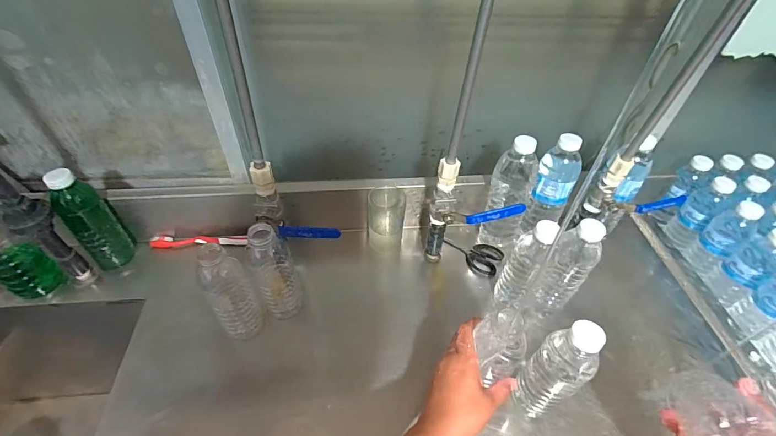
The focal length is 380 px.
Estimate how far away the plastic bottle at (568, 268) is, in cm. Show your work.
Endpoints: (595, 218), (544, 318)
Physical size ≈ 15.8 cm
Size in pixels = √((595 - 544)² + (318 - 218)²) = 112 px
Depth = focal length × physical size / size in pixels = 380 × 15.8 / 112 = 53.6 cm
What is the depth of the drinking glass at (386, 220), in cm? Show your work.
Endpoints: (386, 187), (386, 254)
Physical size ≈ 11.2 cm
Size in pixels = 254 - 187 = 67 px
Depth = focal length × physical size / size in pixels = 380 × 11.2 / 67 = 63.5 cm
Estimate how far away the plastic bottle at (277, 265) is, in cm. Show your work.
Endpoints: (258, 222), (290, 317)
Physical size ≈ 14.1 cm
Size in pixels = √((290 - 258)² + (317 - 222)²) = 100 px
Depth = focal length × physical size / size in pixels = 380 × 14.1 / 100 = 53.6 cm
